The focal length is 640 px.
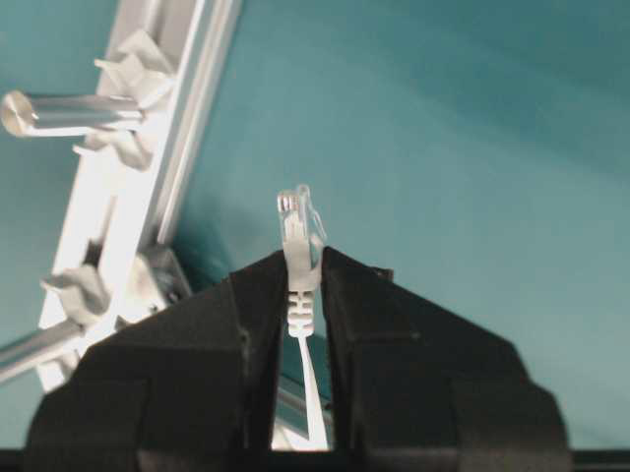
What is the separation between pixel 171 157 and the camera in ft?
0.743

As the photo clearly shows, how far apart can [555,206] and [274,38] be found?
11.4cm

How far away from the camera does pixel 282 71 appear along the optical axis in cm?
23.1

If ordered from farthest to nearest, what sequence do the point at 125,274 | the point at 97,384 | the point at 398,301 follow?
the point at 125,274 > the point at 398,301 > the point at 97,384

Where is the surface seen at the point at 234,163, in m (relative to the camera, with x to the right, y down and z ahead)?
(-0.029, -0.031, 0.243)

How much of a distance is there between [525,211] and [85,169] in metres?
0.152

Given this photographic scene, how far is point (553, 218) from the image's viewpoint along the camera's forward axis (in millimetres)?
208

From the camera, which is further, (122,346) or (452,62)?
(452,62)

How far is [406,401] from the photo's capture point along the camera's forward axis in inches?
2.98

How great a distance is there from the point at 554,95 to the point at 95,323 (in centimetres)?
17.7

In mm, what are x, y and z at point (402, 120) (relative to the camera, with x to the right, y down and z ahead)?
(31, -43, 220)

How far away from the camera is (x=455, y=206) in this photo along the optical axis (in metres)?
0.218

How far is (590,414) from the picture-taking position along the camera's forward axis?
214 millimetres

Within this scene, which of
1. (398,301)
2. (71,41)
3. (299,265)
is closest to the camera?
(398,301)

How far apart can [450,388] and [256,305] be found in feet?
0.129

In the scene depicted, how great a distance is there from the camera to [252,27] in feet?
0.762

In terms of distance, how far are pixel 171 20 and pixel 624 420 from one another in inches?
7.86

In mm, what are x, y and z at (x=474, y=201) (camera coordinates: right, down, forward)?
(55, -15, 216)

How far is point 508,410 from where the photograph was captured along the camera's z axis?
74 mm

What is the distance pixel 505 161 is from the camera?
0.211 m

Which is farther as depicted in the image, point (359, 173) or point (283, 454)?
point (359, 173)

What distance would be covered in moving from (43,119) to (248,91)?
0.084 m

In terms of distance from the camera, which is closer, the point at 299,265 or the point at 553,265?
the point at 299,265
